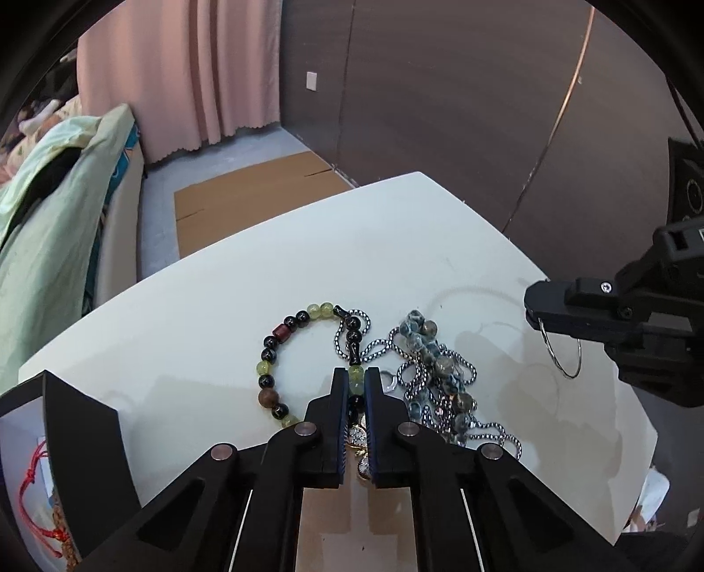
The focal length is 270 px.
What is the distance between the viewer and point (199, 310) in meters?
0.14

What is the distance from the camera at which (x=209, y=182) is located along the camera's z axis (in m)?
0.95

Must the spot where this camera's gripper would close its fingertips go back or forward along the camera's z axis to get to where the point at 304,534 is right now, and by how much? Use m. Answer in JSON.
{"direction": "back", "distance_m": 0.044}

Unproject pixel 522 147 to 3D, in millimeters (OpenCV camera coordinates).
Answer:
(334, -316, 393)

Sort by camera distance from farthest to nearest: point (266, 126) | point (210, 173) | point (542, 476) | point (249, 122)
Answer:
point (266, 126) > point (249, 122) > point (210, 173) > point (542, 476)

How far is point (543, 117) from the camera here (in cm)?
31.7

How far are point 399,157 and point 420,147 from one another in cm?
9.8

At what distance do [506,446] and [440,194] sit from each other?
0.681 ft

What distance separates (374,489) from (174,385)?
0.370 feet

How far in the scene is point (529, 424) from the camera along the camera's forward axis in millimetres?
120

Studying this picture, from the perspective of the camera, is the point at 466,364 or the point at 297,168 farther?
the point at 297,168

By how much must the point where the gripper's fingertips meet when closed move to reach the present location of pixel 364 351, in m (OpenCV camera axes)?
(0.005, -0.011, 0.009)

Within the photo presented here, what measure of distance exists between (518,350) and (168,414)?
20.3cm

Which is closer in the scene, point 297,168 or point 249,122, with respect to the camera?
point 297,168

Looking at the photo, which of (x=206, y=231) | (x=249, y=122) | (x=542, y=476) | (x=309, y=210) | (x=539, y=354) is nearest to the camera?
(x=542, y=476)

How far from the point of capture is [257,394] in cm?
12.1

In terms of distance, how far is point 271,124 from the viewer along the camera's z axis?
1314 millimetres

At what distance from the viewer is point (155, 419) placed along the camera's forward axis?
10.3cm

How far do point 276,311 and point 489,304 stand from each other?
0.436ft

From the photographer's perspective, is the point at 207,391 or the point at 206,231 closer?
the point at 207,391

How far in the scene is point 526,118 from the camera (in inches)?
13.70

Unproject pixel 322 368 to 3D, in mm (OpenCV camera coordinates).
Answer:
(-16, 31, 132)

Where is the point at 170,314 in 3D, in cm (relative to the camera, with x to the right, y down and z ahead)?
(-11.1, 0.5, 13.8)

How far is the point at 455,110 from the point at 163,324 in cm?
67.5

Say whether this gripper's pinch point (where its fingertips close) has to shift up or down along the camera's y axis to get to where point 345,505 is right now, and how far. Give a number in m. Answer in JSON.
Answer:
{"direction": "down", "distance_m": 0.054}

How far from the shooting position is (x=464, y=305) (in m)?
0.16

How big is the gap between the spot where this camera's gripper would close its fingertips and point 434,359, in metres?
0.04
